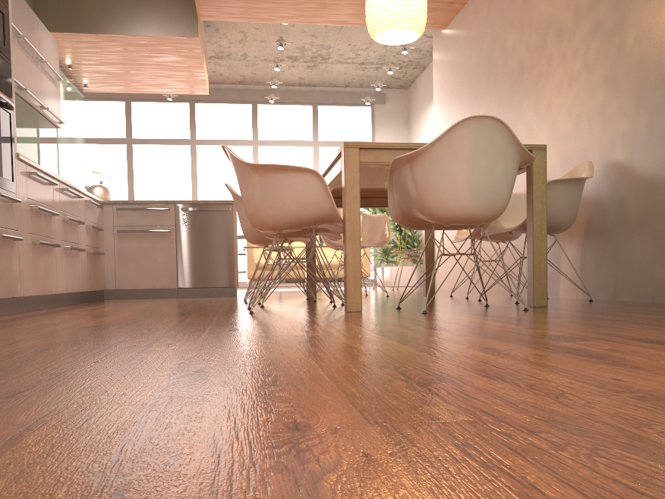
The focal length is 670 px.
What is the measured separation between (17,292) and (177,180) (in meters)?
7.73

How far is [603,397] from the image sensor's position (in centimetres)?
89

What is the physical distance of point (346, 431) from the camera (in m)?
0.73

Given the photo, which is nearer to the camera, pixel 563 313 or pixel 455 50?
pixel 563 313

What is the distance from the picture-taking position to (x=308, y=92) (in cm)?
1160

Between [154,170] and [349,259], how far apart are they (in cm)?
866

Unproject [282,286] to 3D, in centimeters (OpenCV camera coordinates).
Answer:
(-86, 64, 1143)

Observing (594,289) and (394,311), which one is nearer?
(394,311)

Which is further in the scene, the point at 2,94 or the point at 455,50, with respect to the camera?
the point at 455,50

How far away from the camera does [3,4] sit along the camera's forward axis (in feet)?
12.3

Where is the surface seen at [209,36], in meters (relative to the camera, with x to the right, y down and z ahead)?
(-1.64, -2.82, 9.25)

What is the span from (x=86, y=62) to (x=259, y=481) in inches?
316

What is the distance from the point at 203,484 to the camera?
21.6 inches

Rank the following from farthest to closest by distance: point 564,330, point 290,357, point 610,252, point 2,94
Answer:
point 610,252 → point 2,94 → point 564,330 → point 290,357

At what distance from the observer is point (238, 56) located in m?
10.1

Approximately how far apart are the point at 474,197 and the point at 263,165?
100cm

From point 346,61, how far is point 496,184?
774 centimetres

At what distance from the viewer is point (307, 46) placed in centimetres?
968

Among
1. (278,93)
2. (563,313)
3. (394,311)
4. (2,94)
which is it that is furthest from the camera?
(278,93)

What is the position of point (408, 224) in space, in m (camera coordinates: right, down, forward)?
(0.39, -0.13, 3.47)

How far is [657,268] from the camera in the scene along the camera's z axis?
11.8 ft

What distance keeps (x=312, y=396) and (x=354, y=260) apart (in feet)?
7.49

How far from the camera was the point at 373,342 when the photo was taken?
1729 mm
